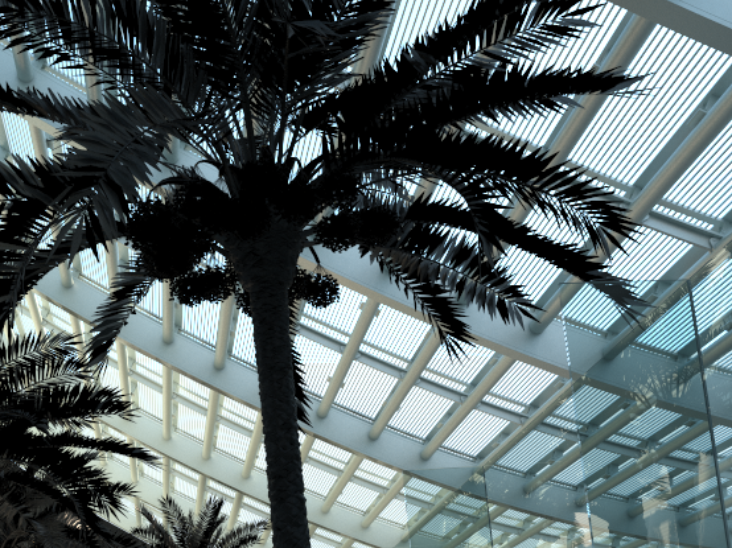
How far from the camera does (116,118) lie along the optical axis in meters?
6.37

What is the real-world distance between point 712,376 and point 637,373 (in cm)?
27

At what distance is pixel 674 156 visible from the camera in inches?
413

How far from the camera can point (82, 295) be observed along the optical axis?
19.8m

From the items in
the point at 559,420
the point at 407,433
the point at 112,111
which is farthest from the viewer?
the point at 407,433

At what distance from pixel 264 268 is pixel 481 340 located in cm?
671

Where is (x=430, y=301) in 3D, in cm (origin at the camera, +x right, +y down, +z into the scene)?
(52, 23, 953)

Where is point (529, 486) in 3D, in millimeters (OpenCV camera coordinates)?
(884, 1129, 6147)

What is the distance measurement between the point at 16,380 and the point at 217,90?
5955mm

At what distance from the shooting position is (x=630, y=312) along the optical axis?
4.33 meters

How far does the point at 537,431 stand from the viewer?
6.03 metres

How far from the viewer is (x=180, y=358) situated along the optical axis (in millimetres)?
19623

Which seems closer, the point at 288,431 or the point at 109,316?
the point at 288,431

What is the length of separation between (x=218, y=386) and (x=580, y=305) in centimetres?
1568

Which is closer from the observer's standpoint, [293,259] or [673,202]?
[293,259]

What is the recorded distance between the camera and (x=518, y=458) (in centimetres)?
633

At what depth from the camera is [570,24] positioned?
785cm

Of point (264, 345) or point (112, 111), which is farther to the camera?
point (264, 345)

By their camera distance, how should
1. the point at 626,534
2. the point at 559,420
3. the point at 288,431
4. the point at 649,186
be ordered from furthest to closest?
the point at 649,186, the point at 288,431, the point at 559,420, the point at 626,534

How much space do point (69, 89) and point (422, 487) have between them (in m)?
9.07

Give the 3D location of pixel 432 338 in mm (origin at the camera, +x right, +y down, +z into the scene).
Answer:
(874, 846, 15311)

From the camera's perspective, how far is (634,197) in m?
11.6

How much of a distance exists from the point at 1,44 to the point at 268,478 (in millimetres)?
8998
